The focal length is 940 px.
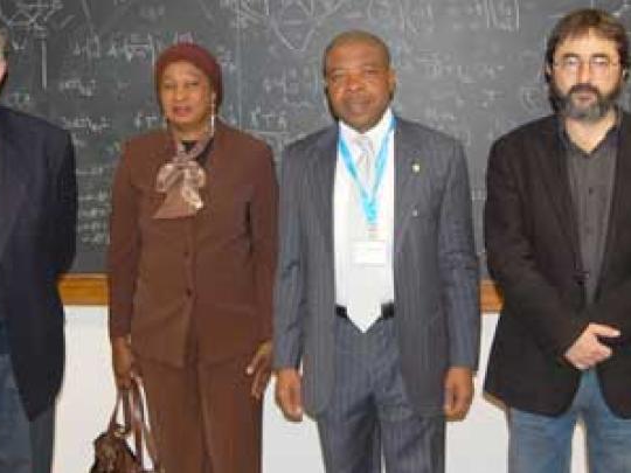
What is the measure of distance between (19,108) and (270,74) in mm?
1041

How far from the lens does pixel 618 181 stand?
8.31 feet

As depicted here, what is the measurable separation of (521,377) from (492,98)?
129cm

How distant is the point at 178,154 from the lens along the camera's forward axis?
9.85 ft

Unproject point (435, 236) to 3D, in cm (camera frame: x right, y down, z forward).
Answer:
(34, 0, 272)

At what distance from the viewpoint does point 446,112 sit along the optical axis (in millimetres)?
3581

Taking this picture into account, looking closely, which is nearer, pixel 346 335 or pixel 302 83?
pixel 346 335

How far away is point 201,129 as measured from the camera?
2991mm

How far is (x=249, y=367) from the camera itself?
301 cm

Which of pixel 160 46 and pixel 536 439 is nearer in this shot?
pixel 536 439

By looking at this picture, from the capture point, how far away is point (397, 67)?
3.57 meters

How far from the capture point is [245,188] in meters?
2.96

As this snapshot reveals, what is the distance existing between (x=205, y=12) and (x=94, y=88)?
1.76ft

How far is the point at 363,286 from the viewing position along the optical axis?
107 inches

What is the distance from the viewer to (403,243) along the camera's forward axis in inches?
105

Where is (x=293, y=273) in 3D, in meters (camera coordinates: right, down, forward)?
(-0.06, 0.11, 2.80)

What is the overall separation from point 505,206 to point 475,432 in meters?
1.45

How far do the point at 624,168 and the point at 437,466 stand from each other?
1.01m

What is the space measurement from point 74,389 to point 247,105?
142cm

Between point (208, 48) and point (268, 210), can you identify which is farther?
point (208, 48)

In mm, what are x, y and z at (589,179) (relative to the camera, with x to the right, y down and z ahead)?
(736, -154, 2568)
